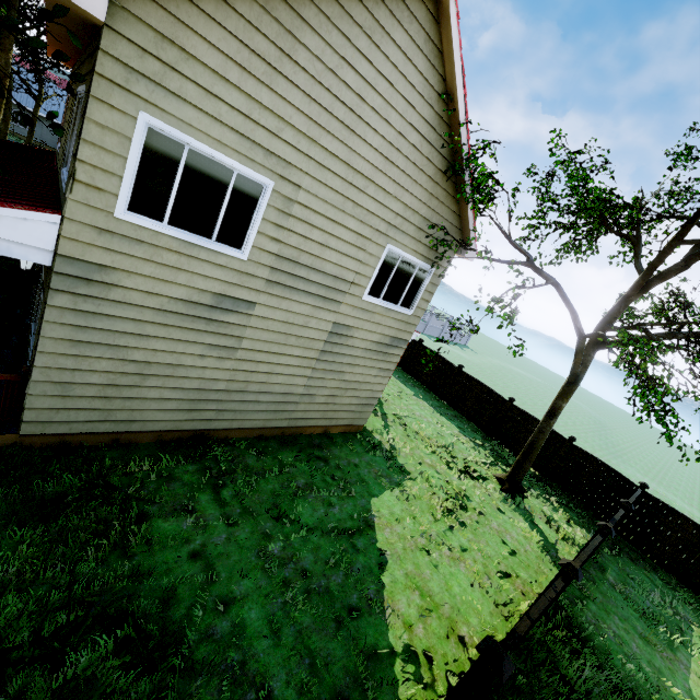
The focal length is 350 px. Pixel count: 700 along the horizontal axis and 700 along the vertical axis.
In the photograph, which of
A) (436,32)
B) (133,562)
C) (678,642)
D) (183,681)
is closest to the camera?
(183,681)

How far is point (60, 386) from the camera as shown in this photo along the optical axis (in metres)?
5.48

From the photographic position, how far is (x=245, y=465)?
7480mm

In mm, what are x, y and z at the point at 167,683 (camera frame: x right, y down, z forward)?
(-2012, 3680, 3867)

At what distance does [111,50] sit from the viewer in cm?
407

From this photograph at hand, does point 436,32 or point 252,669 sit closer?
point 252,669

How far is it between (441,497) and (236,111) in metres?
9.46

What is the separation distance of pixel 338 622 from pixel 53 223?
22.5 feet

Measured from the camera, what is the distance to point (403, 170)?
7207 mm

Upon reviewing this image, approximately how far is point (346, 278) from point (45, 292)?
16.8ft

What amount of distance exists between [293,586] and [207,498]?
214 centimetres

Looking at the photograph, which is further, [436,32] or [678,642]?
[678,642]

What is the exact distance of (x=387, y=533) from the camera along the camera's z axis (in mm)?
7492

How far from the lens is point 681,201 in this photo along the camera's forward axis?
1095 cm

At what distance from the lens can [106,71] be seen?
4133 mm

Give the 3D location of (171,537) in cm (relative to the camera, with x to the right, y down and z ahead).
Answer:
(-274, 287, 536)

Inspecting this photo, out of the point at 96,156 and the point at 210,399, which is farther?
the point at 210,399

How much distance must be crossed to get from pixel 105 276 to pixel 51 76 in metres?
96.0

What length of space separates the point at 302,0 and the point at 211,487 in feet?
25.8

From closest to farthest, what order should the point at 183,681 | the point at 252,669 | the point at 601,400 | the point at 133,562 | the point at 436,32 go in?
the point at 183,681 → the point at 252,669 → the point at 133,562 → the point at 436,32 → the point at 601,400

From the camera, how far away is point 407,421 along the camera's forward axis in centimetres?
1348

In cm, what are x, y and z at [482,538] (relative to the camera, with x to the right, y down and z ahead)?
(334, 474, 879)

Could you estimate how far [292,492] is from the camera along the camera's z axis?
735 centimetres
